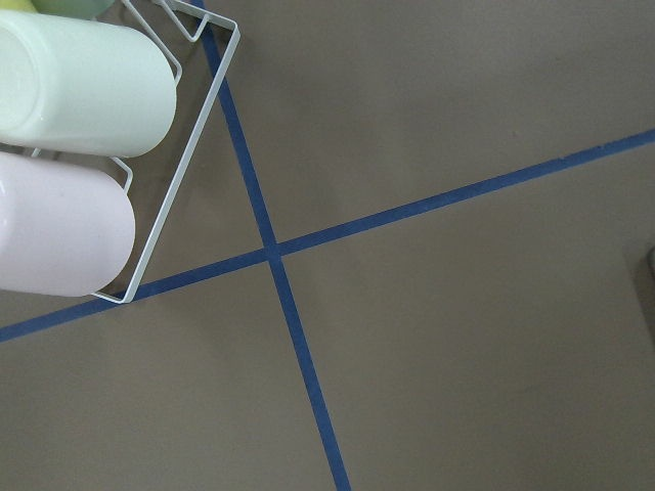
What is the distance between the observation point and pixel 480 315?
354 millimetres

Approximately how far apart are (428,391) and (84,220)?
0.254m

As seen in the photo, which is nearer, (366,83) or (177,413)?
(177,413)

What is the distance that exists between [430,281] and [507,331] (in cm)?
6.8

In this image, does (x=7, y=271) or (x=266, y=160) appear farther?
(x=266, y=160)

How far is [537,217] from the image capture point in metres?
0.362

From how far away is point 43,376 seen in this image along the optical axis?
34.4 centimetres

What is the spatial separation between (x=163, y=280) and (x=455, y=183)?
23.1 cm

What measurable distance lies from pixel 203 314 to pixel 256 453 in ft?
0.352

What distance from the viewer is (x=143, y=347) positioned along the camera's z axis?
347mm

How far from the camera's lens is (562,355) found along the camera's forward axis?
0.352 meters

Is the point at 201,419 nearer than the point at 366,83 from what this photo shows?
Yes

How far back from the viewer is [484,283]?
35.6cm

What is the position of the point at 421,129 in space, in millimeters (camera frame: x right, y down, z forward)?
(72, -92, 366)

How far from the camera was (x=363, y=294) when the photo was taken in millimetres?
354

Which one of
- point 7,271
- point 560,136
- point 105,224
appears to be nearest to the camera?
point 7,271

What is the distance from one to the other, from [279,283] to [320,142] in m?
0.112

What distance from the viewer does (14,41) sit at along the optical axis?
0.199m

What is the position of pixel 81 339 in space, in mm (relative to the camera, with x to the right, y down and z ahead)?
(-180, 66, 347)

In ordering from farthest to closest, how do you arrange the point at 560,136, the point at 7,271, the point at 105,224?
the point at 560,136
the point at 105,224
the point at 7,271

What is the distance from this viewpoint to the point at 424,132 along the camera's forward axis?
366mm

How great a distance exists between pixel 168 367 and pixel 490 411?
237 millimetres

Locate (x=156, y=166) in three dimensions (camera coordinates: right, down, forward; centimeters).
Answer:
(-13.0, -6.2, 35.9)
